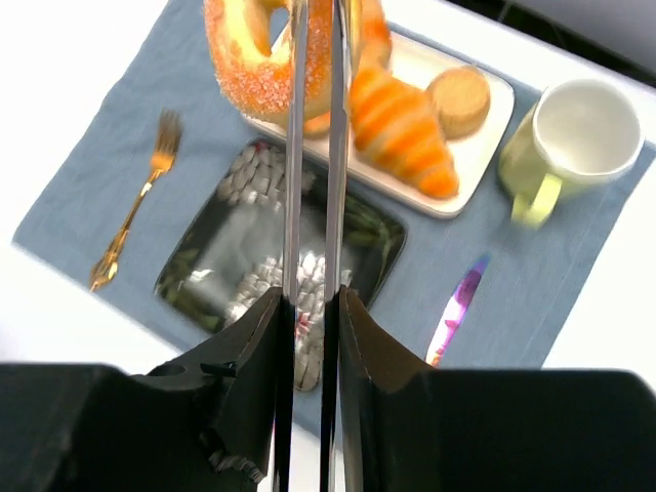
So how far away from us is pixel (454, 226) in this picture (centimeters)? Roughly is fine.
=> 40
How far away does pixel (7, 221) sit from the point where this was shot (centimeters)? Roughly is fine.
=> 45
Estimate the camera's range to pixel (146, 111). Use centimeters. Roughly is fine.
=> 45
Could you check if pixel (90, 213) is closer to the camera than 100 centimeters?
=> yes
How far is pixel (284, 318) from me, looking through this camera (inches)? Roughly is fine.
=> 5
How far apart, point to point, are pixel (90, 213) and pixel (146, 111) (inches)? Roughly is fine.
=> 5
